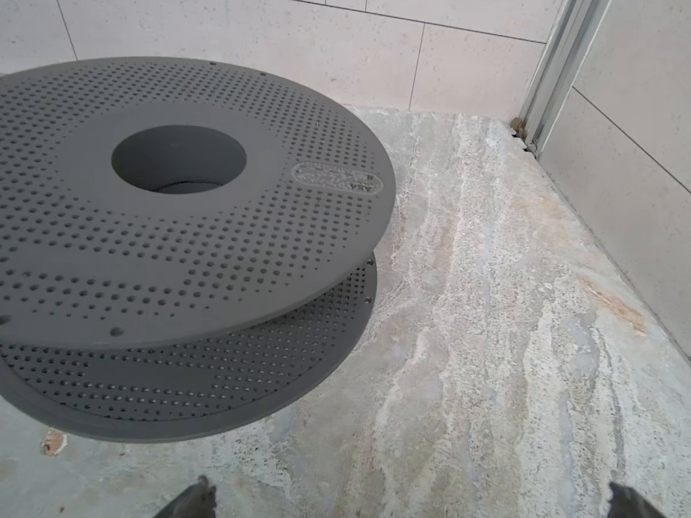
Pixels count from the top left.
[INFO] depth to the spot at (652, 69): 32 cm
[INFO] the spot at (567, 435) camera distance: 18 cm
[INFO] depth at the spot at (59, 362): 19 cm
[INFO] the spot at (640, 64)/the spot at (451, 500) farther from lens: the spot at (640, 64)
[INFO] the spot at (62, 192) depth from viewpoint: 17 cm
[INFO] viewer distance to the spot at (53, 212): 16 cm
